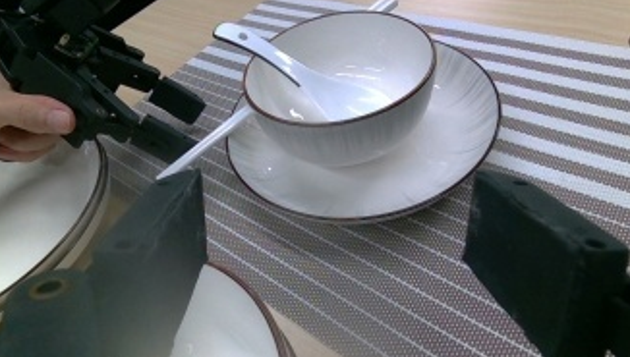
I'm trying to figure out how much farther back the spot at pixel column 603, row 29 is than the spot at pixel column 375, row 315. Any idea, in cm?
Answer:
Approximately 11.4 cm.
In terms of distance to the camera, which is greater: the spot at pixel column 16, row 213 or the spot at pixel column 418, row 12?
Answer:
The spot at pixel column 418, row 12.
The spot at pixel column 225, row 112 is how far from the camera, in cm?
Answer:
Approximately 36.1 cm.
